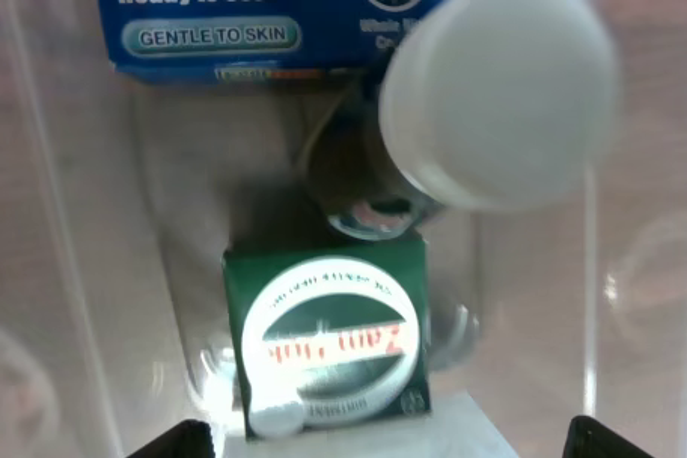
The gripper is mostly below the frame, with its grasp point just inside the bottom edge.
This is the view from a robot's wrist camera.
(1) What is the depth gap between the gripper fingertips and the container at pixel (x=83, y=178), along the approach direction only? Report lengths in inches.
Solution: 3.2 inches
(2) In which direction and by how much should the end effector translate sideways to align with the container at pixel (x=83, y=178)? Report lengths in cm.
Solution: 9.3 centimeters to the left
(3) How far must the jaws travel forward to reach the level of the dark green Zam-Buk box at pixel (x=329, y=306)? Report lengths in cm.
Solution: 5.6 centimeters
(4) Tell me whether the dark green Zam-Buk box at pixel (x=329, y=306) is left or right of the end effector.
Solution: left
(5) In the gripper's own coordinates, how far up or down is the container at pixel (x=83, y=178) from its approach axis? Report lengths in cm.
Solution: 3.1 centimeters up
